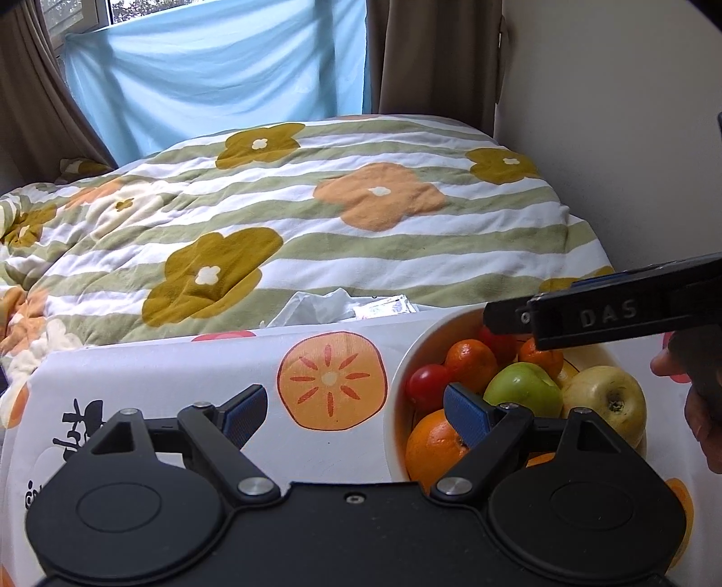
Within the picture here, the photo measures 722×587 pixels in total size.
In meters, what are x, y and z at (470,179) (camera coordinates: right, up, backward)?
(0.291, 0.339, -0.766)

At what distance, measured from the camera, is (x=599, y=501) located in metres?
0.047

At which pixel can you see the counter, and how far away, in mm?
(180, 375), 250 mm

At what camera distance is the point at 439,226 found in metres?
0.651

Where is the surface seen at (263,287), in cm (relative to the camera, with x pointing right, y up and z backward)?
(-14.9, 4.2, -53.2)

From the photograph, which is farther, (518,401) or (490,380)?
(490,380)

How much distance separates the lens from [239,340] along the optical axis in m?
0.275

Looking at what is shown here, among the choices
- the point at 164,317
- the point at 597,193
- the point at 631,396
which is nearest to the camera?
the point at 631,396

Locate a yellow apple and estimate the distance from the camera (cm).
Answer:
(604, 404), 15.8 cm

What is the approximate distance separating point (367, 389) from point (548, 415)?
129 millimetres

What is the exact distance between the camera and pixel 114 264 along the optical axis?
2.093ft

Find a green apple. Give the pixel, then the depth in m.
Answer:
[523, 391], 0.180 m

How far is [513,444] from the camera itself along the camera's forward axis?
0.253 feet

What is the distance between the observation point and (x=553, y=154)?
33.99 inches

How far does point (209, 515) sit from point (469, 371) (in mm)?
191

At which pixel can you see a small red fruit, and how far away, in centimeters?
[426, 386], 20.2 centimeters

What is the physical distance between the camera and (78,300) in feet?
1.894

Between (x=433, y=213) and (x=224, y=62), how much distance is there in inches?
42.57

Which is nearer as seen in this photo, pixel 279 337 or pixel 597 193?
pixel 279 337

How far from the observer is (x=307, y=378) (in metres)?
0.248

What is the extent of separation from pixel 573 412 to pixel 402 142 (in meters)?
0.949
